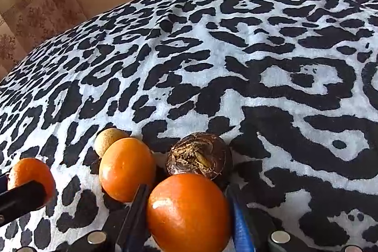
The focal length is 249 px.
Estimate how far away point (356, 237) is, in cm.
9.9
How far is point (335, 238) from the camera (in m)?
0.104
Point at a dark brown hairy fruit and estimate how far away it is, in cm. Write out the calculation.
Location: (199, 157)
Endpoints: (169, 150), (232, 160)
Size in the image = sqrt((232 - 169)^2 + (160 - 150)^2) = 64 px
Actual size: about 3.9 cm
Depth = focal length * actual size / size in the image = 249 * 3.9 / 64 = 15.2 cm
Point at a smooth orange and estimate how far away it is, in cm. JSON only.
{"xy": [189, 218], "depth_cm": 9.4}
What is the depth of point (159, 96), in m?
0.223
